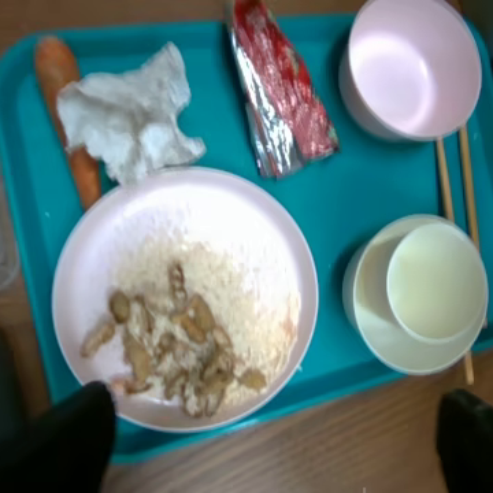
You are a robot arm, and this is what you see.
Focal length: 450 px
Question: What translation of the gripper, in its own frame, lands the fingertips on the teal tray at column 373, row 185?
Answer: Right 82 mm, down 48 mm and forward 295 mm

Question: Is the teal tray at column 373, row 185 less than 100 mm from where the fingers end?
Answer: No

